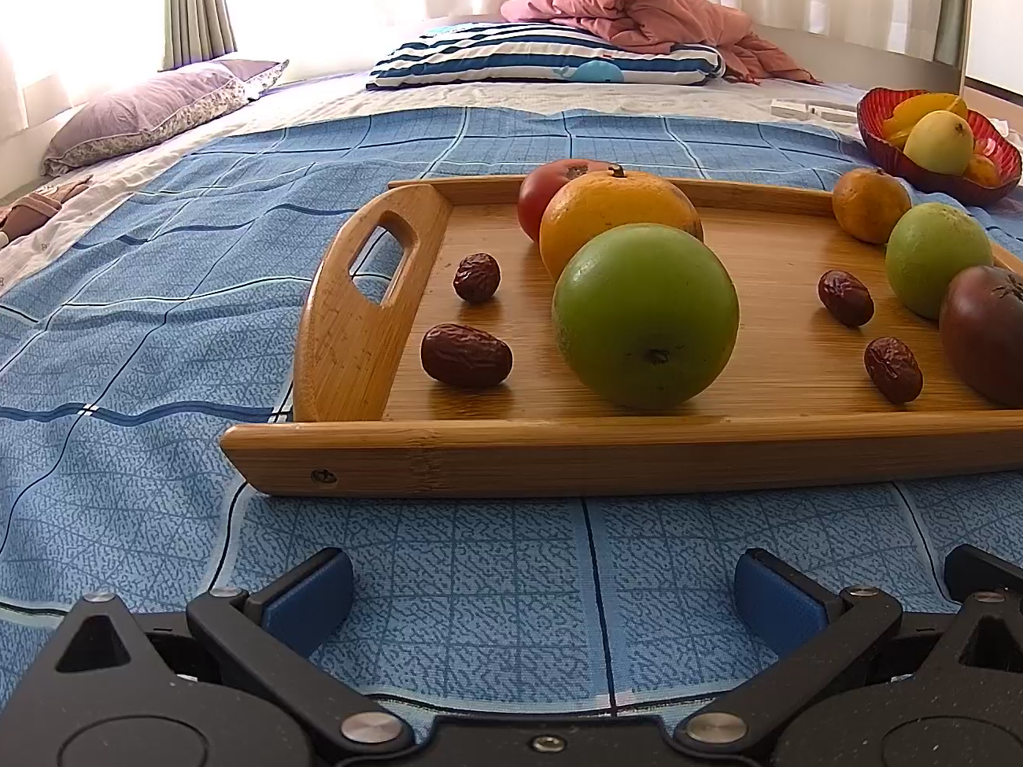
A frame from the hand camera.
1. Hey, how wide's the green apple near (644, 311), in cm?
roughly 5.6 cm
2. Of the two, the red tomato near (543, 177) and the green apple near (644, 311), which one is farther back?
the red tomato
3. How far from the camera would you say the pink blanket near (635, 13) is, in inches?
roughly 36.7 in
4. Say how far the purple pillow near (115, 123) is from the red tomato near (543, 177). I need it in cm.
roughly 116.0 cm
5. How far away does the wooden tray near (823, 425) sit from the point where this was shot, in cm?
roughly 15.7 cm
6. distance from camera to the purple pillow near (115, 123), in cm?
roughly 84.8 cm
